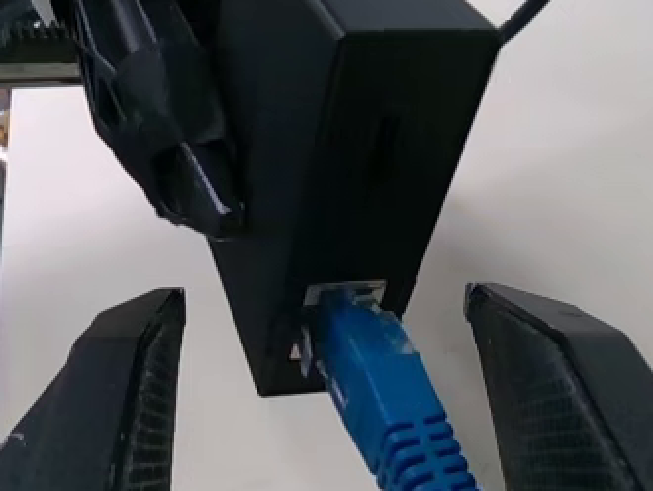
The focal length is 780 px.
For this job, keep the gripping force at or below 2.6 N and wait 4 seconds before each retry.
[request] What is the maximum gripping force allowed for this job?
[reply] 2.6 N
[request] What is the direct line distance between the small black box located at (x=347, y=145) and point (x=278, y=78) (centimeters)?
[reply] ~1.6 cm
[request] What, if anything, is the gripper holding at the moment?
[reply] Nothing; its jaws look open.
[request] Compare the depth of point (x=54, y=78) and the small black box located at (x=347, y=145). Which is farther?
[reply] point (x=54, y=78)
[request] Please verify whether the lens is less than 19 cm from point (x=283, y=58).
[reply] yes
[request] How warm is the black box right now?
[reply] I can't tell its temperature from a photo.
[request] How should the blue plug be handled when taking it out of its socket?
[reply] Grip the plug body and pull straight out.
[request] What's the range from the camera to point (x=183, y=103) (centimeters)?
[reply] ~11.5 cm
